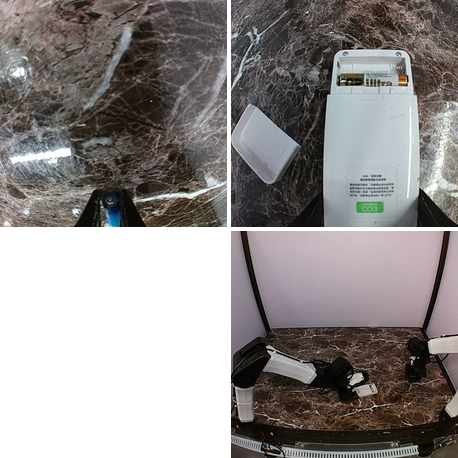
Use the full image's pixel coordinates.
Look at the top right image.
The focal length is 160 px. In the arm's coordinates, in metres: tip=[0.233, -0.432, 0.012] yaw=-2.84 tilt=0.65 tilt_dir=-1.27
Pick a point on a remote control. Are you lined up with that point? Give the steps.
Remote control: at (370, 156)
Spot straight below the gripper: (370, 200)
Error right in the image ≈ 0.001 m
Error up in the image ≈ 0.029 m
Image right, in the arm's axes = (cos(yaw), sin(yaw)) = (cos(-2.84), sin(-2.84)) = (-0.955, -0.297)
Image up, in the arm's axes = (-sin(yaw), cos(yaw)) = (0.297, -0.955)
Move = error right × image right + error up × image up = 0.001 × (-0.955, -0.297) + 0.029 × (0.297, -0.955) = (0.008, -0.028) m
Goal = tip + move = (0.233, -0.432) + (0.008, -0.028) = (0.241, -0.460) m
Length of the move = √(0.008² + (-0.028)²) = 0.029 m
Lined up (within 0.02 m)? 0.029 ≥ 0.02, so no
